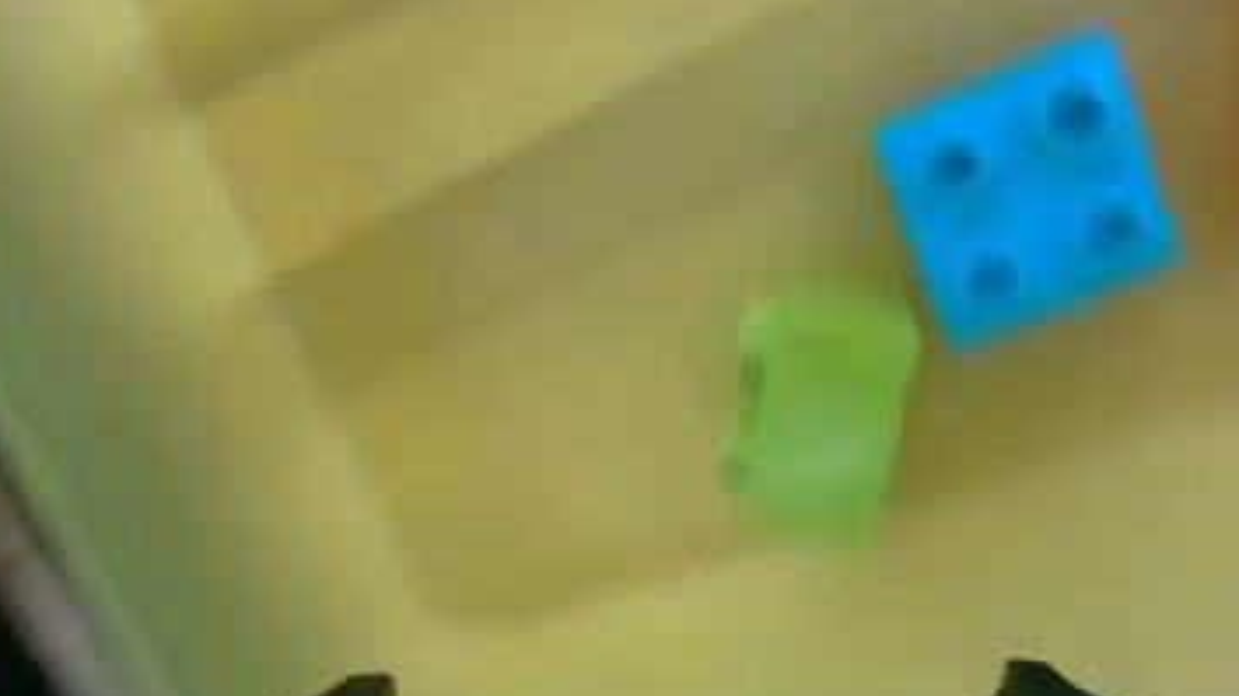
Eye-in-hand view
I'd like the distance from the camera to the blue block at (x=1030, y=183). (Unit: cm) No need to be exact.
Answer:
15 centimeters
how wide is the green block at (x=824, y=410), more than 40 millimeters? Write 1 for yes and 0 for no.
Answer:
0
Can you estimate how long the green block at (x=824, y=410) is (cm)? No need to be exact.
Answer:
4 centimeters
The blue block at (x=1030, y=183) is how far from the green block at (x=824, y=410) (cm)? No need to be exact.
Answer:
4 centimeters
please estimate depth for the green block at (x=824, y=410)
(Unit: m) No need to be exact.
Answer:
0.16 meters
